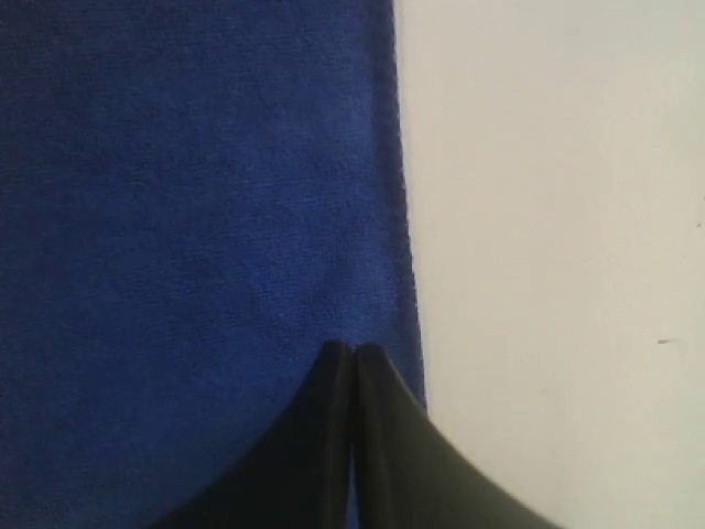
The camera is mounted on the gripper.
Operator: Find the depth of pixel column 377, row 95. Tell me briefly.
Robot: About 143 mm.
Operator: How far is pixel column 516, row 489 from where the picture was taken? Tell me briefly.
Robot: The camera is 168 mm from pixel column 516, row 489.
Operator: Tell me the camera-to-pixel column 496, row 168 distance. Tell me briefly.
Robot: Maybe 153 mm.
